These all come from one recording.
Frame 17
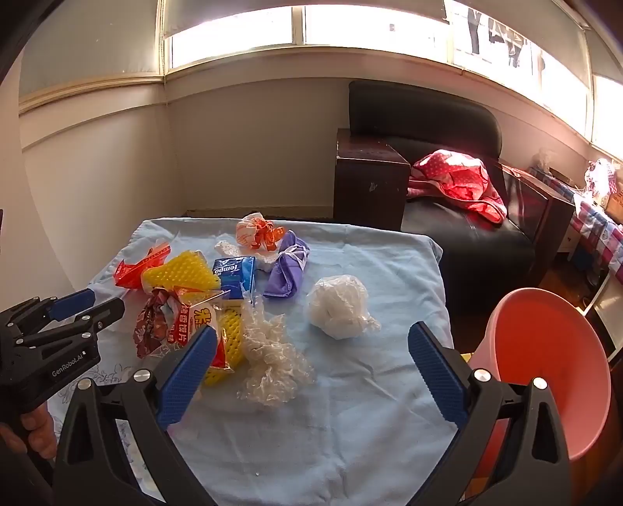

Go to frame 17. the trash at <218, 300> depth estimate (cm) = 21.7
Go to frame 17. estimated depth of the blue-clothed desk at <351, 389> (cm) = 17.9
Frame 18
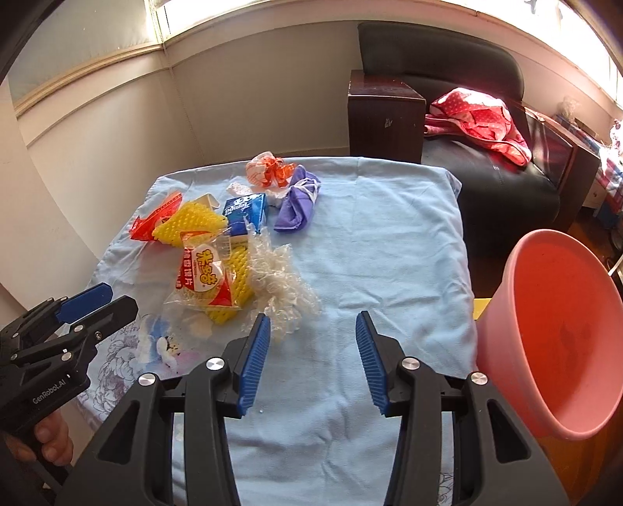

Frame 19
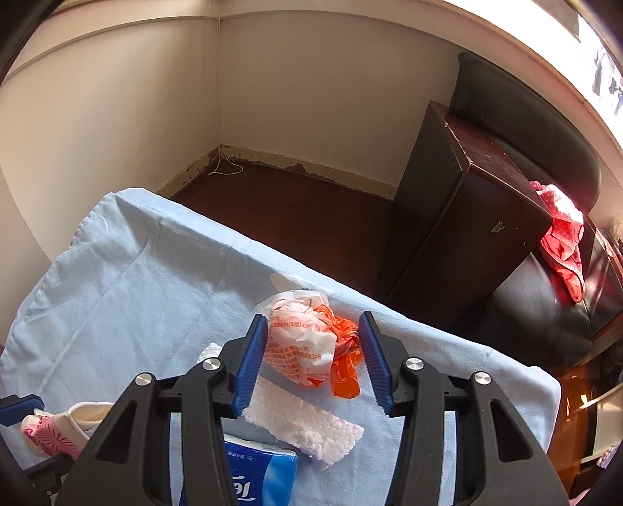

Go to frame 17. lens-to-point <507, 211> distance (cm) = 72.4
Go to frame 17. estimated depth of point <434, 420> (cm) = 14.1
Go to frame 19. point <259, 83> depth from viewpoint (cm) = 83.0
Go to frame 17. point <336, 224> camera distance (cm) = 36.5
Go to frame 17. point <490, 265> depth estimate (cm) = 59.3
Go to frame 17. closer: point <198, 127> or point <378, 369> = point <378, 369>
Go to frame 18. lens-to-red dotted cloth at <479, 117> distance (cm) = 56.5
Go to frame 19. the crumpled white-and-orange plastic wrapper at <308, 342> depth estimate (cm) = 10.6
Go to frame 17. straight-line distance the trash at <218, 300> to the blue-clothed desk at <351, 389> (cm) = 14.7
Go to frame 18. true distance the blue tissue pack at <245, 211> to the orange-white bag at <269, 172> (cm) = 7.9
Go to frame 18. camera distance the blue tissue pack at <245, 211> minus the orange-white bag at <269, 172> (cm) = -4.4
